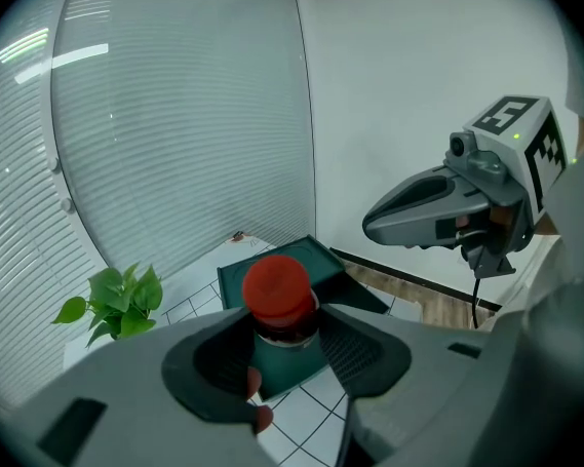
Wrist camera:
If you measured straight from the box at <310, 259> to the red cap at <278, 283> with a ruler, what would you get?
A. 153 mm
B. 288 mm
B
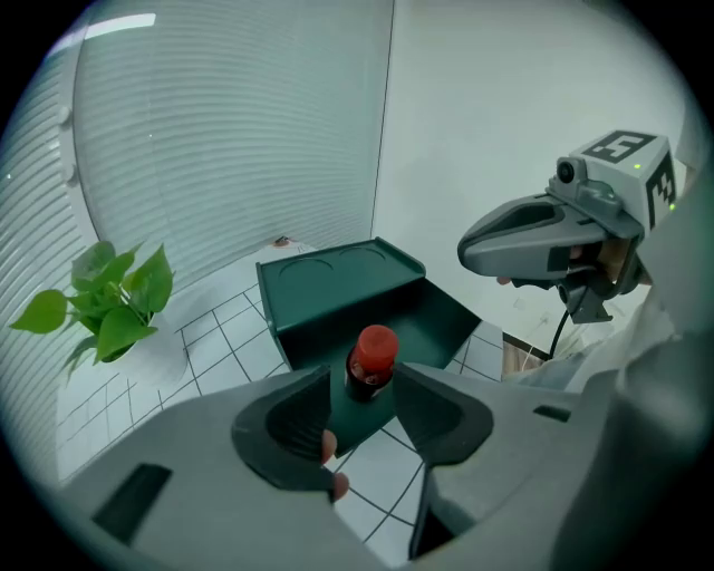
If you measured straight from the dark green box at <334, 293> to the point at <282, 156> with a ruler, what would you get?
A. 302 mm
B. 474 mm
B
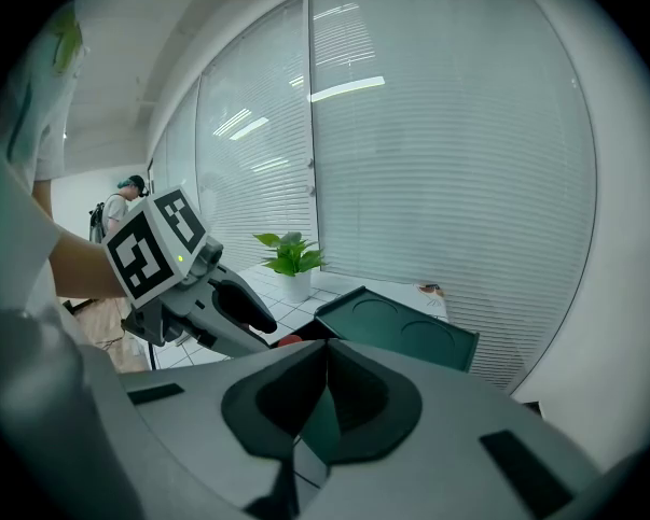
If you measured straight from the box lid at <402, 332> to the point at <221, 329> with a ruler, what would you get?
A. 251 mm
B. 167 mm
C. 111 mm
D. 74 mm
A
